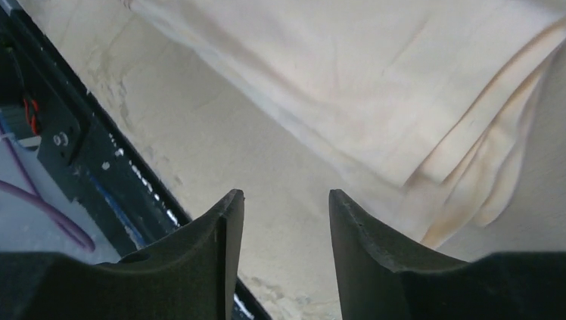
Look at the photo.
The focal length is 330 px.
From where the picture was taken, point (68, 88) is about 301 mm away.
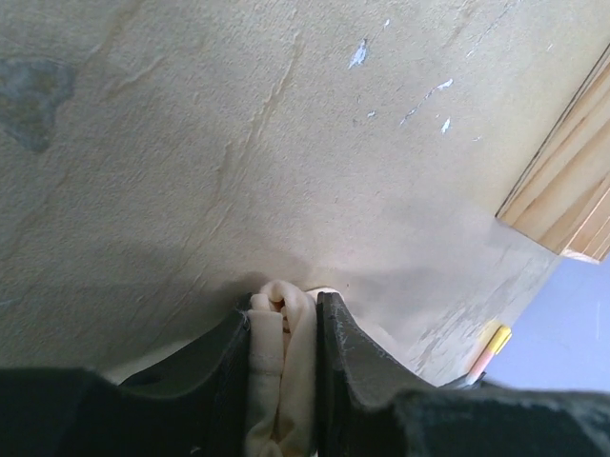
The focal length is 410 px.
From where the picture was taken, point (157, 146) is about 94 mm away.
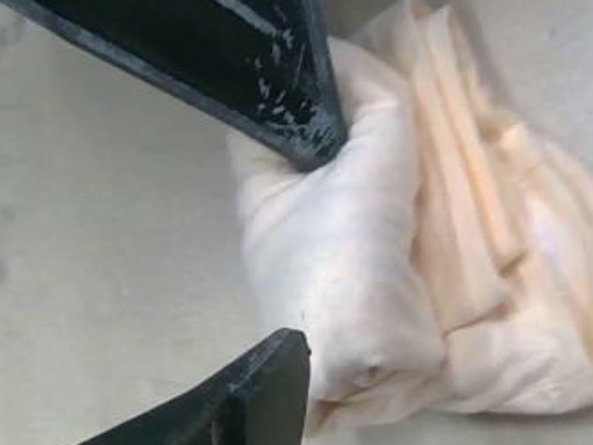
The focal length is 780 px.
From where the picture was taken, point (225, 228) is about 246 mm away.
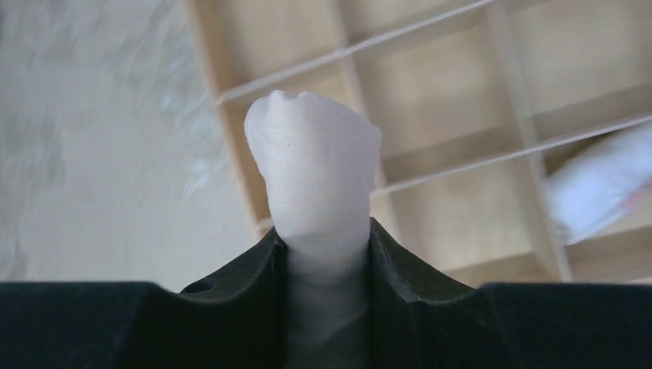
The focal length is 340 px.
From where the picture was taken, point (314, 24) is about 296 mm away.
